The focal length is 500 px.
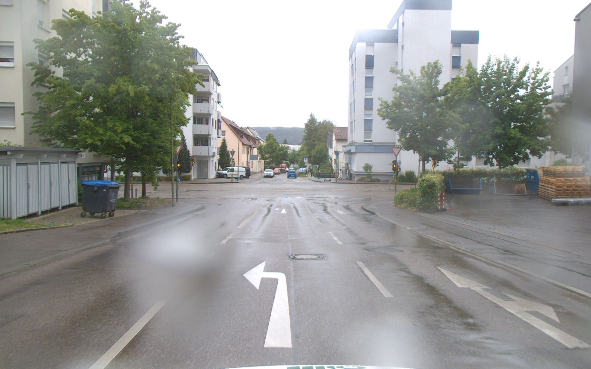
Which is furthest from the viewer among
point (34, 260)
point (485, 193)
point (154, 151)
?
point (485, 193)

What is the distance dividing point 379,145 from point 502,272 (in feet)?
197

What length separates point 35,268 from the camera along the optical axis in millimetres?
8613

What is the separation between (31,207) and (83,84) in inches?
306

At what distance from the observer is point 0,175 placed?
15716 mm

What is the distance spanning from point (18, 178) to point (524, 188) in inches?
1075

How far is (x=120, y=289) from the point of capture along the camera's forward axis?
6.88 m

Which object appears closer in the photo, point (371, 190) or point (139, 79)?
point (139, 79)

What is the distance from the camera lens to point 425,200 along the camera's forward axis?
2383cm

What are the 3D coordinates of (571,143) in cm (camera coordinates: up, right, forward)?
(273, 2055, 3772)

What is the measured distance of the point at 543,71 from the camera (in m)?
38.0

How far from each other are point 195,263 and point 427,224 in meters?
11.0

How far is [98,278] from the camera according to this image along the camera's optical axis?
772cm

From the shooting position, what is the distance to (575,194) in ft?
84.8

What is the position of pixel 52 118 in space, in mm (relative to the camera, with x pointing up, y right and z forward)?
(2683, -11112, 22245)

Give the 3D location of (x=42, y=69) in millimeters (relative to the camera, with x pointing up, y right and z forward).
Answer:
(5035, -12222, 23533)

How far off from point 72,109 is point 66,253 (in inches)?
541

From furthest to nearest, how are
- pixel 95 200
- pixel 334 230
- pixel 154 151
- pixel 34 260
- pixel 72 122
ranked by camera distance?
pixel 154 151 → pixel 72 122 → pixel 95 200 → pixel 334 230 → pixel 34 260

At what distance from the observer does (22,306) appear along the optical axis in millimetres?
5923

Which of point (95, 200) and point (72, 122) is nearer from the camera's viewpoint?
point (95, 200)

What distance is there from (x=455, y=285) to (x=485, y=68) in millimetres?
33017

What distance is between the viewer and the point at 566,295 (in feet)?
23.5

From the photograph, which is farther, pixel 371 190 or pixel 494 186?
pixel 371 190
